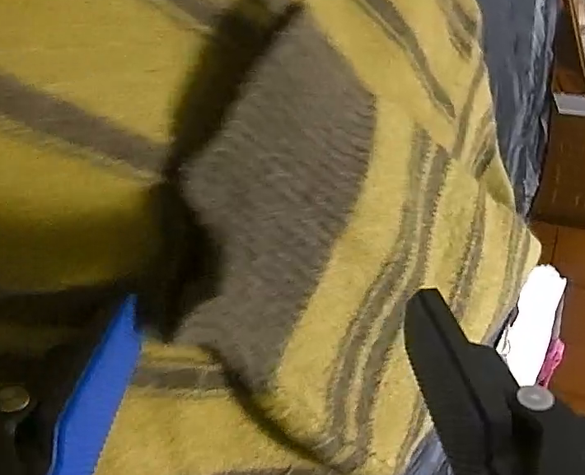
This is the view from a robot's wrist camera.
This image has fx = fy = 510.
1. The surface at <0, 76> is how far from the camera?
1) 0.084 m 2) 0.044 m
1) 0.084 m
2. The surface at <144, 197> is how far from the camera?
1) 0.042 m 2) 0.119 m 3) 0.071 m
2) 0.119 m
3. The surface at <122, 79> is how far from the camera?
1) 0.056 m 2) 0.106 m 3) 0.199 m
2) 0.106 m
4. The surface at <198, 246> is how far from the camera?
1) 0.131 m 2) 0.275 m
1) 0.131 m
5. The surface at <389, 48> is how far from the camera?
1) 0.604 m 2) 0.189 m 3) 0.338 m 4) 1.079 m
2) 0.189 m
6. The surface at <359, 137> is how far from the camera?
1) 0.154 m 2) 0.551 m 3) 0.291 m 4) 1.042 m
1) 0.154 m
